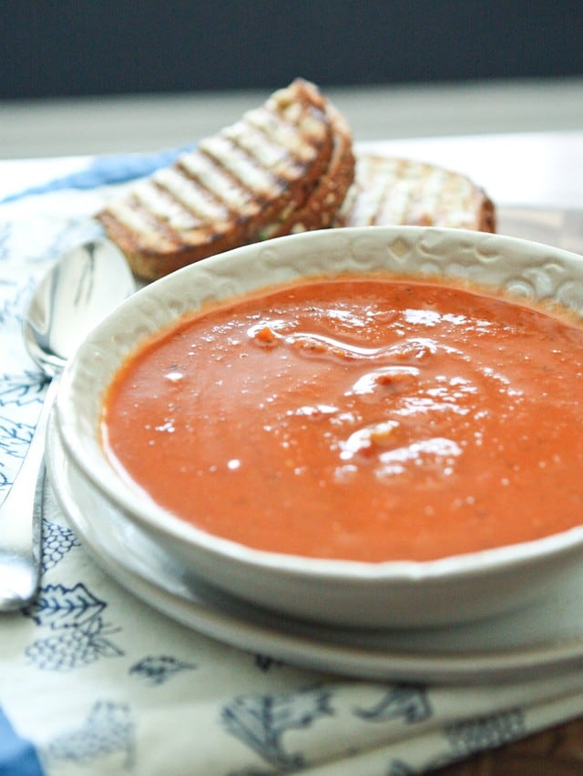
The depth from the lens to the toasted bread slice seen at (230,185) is 58 centimeters.
